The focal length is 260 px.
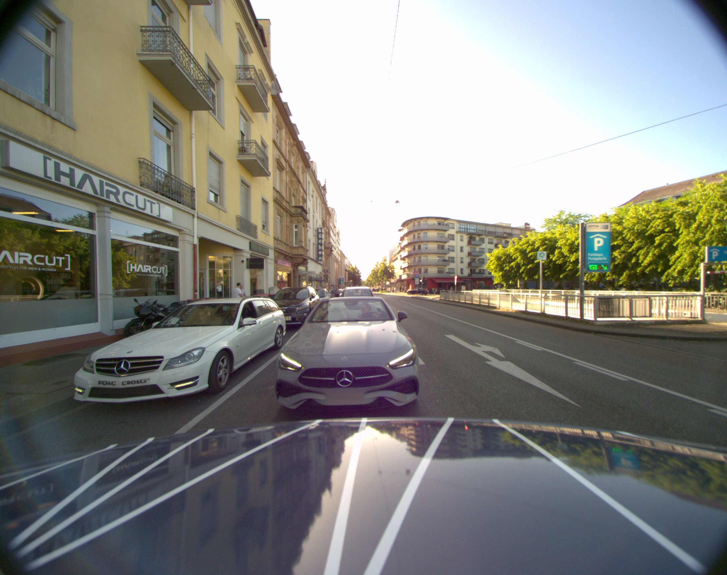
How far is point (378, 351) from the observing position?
10.7 ft

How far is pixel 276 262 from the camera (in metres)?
19.4

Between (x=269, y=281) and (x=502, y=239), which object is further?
(x=502, y=239)

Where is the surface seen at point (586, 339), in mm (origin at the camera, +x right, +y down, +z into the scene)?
(7133, 1581, 8236)

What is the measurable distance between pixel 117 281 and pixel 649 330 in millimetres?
47579

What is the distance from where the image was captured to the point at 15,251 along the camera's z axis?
875cm

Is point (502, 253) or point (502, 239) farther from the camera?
point (502, 239)

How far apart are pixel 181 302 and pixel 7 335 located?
4637 millimetres

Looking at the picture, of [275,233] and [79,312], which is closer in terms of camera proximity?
[79,312]

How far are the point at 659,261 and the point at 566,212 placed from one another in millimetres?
34998

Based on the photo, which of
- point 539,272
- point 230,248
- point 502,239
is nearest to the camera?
point 230,248

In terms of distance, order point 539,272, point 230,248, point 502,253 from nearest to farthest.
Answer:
point 230,248 < point 539,272 < point 502,253

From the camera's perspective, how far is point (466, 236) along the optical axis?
2574 inches

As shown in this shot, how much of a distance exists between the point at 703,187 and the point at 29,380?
2925 centimetres

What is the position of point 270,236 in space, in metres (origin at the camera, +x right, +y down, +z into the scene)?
(-6.81, -3.85, 18.39)

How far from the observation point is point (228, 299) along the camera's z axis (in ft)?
45.6

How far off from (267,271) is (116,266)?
28.9 m

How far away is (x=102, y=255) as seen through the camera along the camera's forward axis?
661cm

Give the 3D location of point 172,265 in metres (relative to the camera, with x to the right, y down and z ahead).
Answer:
(-7.18, -0.94, 9.53)

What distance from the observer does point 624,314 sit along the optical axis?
953cm

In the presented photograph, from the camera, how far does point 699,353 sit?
6458 mm

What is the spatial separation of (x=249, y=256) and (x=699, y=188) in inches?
1072

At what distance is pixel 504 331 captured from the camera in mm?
9605
